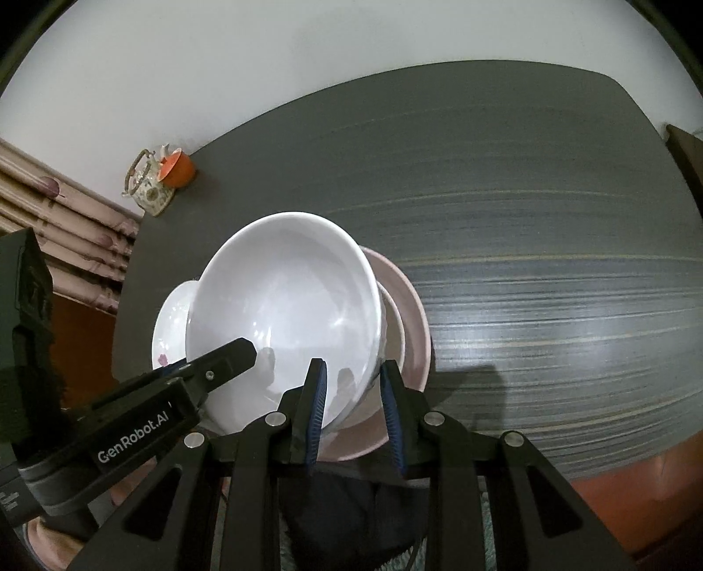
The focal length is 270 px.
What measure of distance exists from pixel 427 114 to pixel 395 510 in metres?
0.452

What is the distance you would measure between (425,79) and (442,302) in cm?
35.0

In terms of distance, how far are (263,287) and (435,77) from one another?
0.404m

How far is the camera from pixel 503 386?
0.604 feet

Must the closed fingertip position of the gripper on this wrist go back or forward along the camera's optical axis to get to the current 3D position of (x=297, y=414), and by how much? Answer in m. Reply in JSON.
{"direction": "back", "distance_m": 0.048}

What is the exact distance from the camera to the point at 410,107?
0.972 ft

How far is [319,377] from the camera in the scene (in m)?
0.101

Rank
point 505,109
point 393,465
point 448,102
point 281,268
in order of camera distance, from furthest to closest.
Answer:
point 448,102
point 505,109
point 393,465
point 281,268

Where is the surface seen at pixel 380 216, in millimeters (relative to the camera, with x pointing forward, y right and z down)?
(268, 32, -83)

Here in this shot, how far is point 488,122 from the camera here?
24.5 cm

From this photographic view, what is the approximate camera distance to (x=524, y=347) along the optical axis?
0.185m

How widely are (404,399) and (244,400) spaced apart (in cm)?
10.1

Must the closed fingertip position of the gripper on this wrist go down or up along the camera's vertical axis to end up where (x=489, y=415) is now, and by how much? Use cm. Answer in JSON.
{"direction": "down", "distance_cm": 5.9}

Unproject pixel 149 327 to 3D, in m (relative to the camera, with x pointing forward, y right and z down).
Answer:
(0.407, -0.378, 0.056)

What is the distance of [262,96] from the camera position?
1.330 feet

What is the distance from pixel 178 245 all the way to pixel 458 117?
19.61 inches

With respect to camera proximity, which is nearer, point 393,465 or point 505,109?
point 393,465

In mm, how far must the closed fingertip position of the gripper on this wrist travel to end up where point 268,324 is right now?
64

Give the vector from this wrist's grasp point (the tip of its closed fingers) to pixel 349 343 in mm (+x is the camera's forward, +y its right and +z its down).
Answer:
(17, -1, -12)

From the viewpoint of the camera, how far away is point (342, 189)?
29.9 centimetres

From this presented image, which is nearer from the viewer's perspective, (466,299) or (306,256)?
(306,256)

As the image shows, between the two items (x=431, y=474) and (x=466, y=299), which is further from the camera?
(x=466, y=299)

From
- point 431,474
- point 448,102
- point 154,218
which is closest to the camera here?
point 431,474

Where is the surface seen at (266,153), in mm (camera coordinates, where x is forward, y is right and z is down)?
(388, -137, -237)

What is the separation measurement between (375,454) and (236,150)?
537mm

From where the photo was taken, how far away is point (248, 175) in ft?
1.277

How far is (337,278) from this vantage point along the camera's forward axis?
5.64 inches
